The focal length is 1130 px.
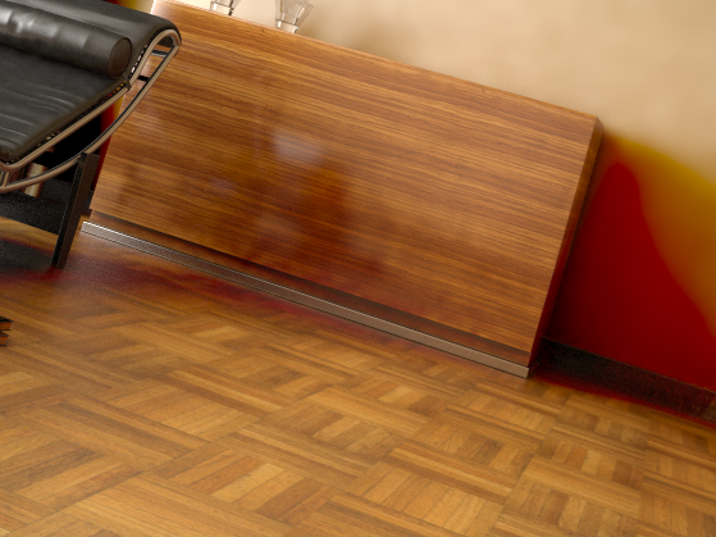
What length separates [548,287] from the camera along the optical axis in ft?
12.4

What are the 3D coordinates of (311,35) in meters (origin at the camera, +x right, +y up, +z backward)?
(-0.19, 0.92, -4.42)

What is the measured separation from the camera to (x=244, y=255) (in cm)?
405

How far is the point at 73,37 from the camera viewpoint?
3360 mm

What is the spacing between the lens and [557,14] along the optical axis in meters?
4.16

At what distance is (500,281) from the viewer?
3.81 m

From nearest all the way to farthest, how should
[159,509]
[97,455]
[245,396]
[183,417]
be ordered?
1. [159,509]
2. [97,455]
3. [183,417]
4. [245,396]

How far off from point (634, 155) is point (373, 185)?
99 cm

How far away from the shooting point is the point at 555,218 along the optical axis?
3.75 meters

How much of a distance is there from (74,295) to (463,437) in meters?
1.10

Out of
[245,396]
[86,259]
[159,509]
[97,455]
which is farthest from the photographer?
[86,259]

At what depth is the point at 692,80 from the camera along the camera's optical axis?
159 inches

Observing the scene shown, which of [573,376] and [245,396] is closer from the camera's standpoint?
[245,396]

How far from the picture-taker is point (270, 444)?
7.41ft

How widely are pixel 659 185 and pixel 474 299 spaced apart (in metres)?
0.85

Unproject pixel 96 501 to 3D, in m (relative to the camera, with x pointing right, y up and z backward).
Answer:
(-0.37, -0.33, -1.73)

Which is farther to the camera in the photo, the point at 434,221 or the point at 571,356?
the point at 571,356

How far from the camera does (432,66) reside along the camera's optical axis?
4.30 meters

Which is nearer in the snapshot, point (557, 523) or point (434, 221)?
point (557, 523)

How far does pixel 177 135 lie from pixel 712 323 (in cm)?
204

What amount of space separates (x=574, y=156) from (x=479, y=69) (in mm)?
695

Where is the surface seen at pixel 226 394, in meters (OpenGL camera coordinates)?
(-0.28, -0.26, -2.53)

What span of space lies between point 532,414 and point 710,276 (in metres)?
1.17
